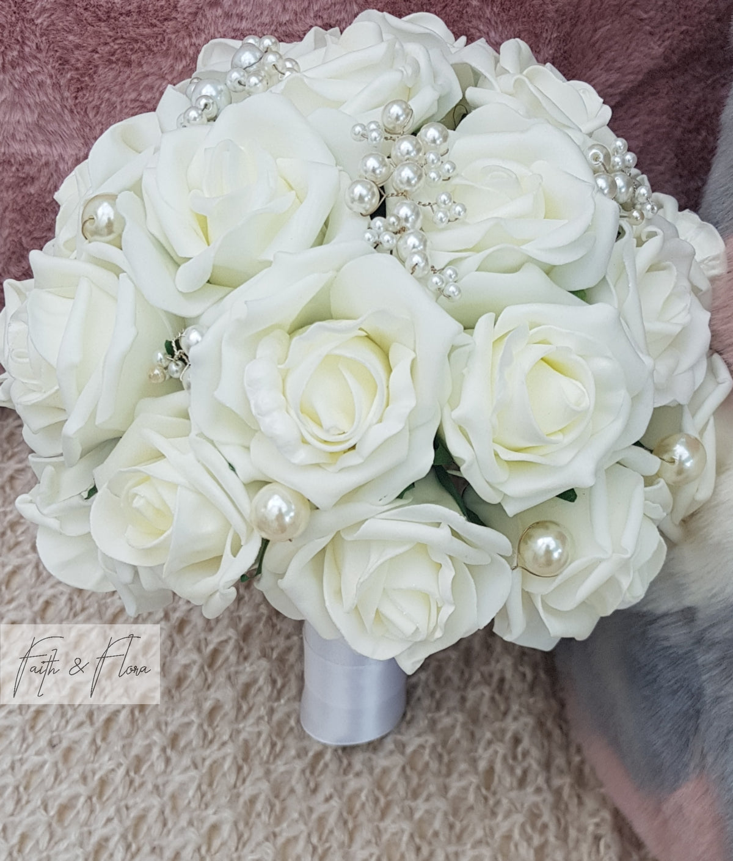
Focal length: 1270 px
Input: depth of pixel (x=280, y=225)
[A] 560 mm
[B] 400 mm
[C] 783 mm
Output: B
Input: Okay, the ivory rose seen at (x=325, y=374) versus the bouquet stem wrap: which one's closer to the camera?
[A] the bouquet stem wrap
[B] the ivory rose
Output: B
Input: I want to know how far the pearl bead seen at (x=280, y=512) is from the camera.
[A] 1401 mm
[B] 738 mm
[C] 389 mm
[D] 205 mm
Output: C
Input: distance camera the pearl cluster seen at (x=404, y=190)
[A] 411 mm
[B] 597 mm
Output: A
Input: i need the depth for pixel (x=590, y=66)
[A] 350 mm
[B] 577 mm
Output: B
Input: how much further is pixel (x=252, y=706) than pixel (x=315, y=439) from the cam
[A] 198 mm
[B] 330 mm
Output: A
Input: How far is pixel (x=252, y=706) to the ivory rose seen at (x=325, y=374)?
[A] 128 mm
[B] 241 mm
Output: B
